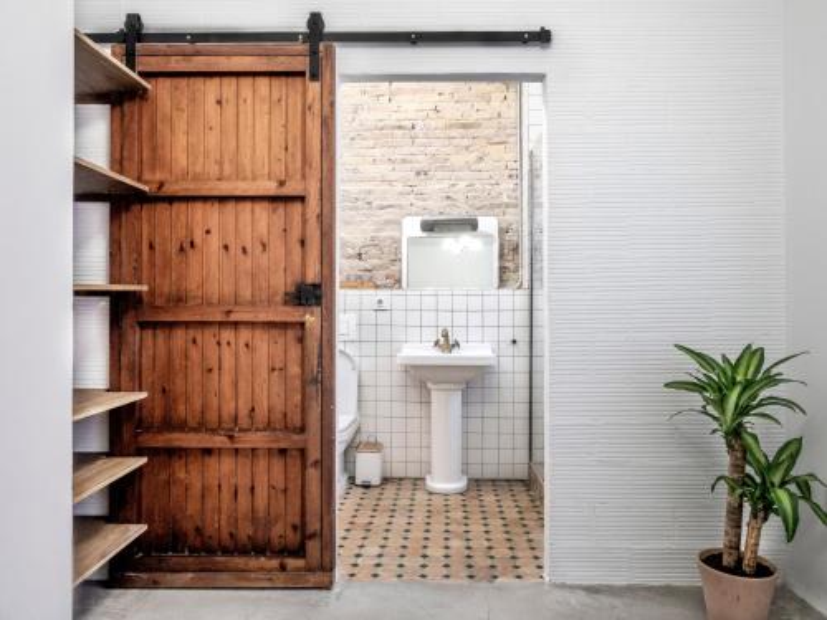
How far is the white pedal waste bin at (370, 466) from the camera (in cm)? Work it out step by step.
Opposite edges: (369, 439), (368, 486)
Actual span ≈ 31.5 cm
Apparent span = √((369 - 368)² + (486 - 439)²) = 47 px
Focal length ≈ 580 px
Depth = focal length · actual span / apparent span = 580 · 31.5 / 47 = 388.7 cm
